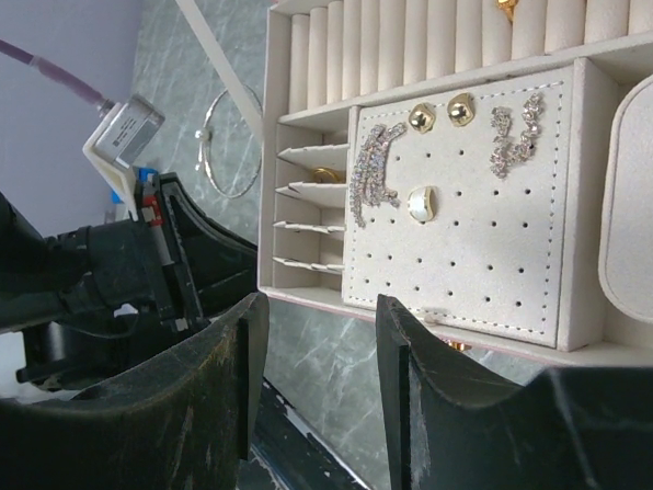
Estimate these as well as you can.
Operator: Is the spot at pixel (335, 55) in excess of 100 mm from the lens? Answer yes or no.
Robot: yes
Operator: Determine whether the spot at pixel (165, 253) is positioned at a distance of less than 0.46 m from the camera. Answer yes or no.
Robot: yes
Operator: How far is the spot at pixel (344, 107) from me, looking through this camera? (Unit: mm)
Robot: 238 mm
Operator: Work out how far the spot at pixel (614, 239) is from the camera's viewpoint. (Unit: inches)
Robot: 5.5 in
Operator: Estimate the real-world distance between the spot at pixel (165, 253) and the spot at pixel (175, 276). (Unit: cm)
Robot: 1.8 cm
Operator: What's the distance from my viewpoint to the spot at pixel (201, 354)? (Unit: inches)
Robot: 3.8 in
